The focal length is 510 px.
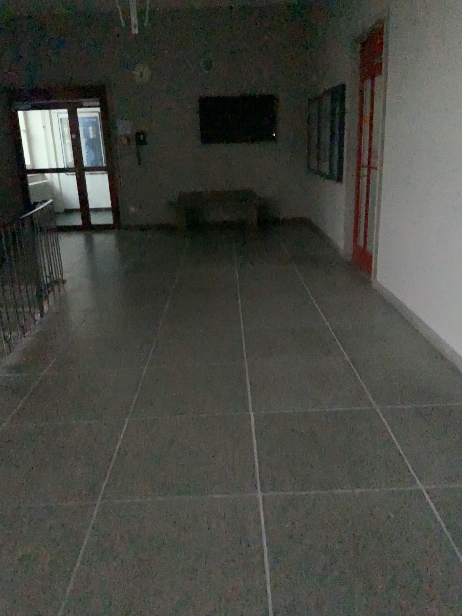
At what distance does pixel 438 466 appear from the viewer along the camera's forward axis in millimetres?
2309

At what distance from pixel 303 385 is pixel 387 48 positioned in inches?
126

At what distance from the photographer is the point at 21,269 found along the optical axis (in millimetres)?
4160

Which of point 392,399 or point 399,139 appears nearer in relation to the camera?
point 392,399

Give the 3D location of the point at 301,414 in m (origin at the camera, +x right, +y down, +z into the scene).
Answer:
(0.39, 0.61, 2.80)

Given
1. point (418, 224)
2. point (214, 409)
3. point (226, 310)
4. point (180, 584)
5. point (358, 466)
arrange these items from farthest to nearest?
point (226, 310) → point (418, 224) → point (214, 409) → point (358, 466) → point (180, 584)

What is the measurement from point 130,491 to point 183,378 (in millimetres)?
1105

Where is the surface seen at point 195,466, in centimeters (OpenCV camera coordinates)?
(-16, 77, 239)

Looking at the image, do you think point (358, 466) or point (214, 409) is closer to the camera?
point (358, 466)

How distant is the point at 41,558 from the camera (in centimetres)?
189

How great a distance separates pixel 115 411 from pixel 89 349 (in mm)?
1032

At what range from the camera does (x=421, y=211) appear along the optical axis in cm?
381

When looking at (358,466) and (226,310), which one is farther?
(226,310)

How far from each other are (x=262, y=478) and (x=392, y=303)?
2.62 m

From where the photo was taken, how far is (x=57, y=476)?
2365mm

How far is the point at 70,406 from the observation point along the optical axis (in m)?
3.00

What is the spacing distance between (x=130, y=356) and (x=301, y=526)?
2.00 m

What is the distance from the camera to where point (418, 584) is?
5.63ft

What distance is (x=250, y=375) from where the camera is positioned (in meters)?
3.28

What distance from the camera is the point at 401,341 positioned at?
12.0 feet

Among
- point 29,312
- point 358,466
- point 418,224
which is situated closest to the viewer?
point 358,466

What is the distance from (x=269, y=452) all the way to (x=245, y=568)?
708mm

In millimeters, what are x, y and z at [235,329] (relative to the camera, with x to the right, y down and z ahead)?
(46, 225, 4055)
